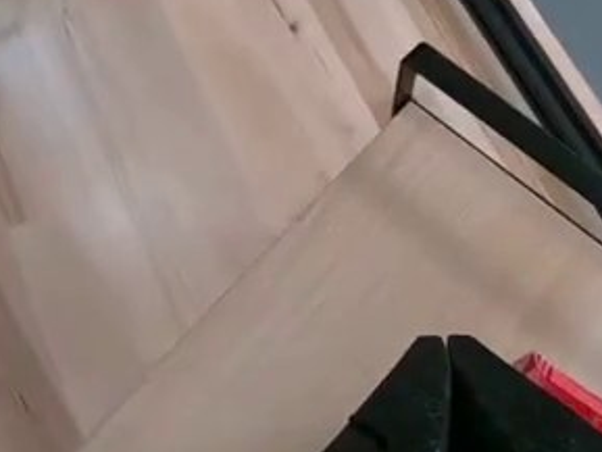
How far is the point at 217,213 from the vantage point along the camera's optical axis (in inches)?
15.93

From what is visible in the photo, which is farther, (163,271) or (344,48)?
(344,48)

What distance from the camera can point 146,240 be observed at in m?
0.400

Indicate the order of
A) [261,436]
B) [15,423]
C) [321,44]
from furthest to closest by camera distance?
[321,44] > [15,423] > [261,436]

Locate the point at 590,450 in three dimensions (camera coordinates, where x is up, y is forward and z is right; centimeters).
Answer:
(-2.2, 6.3, 2.9)

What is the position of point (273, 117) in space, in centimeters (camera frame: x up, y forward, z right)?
(6.7, 42.7, -1.5)

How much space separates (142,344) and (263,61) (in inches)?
7.54

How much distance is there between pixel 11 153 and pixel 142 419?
10.07 inches

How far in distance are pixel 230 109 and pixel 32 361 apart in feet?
0.600

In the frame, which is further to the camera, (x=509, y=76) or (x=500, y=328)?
(x=509, y=76)

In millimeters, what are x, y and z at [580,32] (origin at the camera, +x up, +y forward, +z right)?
(436, 1455, 627)

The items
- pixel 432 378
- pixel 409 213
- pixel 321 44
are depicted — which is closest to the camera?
pixel 432 378

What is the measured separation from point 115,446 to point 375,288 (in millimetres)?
97

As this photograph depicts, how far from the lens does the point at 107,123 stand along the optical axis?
0.428m

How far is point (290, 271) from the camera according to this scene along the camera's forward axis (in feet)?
0.774

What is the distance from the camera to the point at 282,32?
44.9 centimetres

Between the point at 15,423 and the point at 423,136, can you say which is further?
the point at 15,423

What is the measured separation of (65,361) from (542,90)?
0.322 metres

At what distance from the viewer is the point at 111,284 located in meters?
0.391

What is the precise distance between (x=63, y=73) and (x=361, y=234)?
0.913 feet

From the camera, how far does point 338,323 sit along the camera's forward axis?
0.229 meters

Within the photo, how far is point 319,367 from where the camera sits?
0.224 meters

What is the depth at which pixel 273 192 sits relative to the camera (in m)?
0.409
